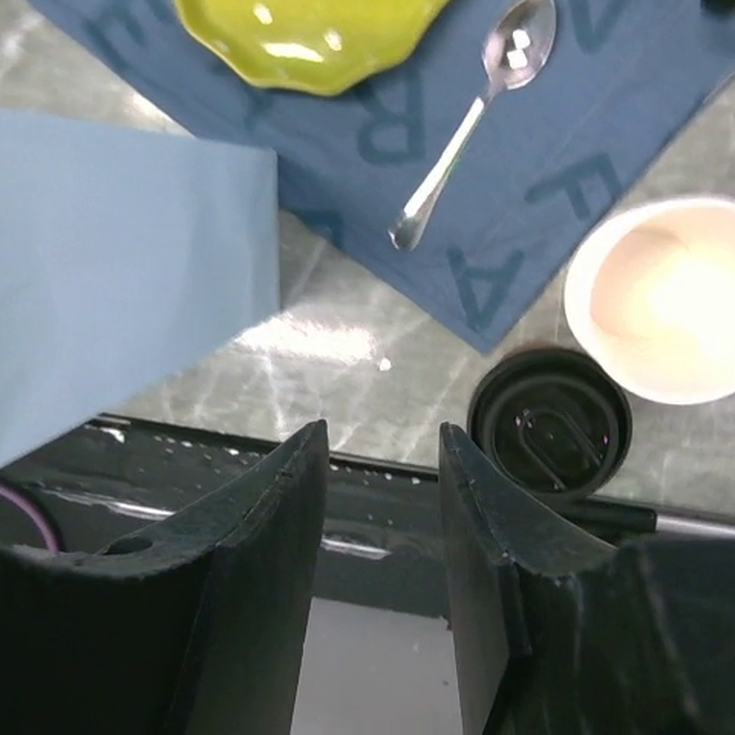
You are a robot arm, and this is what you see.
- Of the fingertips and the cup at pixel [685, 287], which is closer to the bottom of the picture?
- the fingertips
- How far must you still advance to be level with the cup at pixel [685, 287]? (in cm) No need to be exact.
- roughly 15 centimetres
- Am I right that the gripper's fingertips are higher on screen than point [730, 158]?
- no
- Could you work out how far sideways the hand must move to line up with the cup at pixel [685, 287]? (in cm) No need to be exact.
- right: 15 centimetres
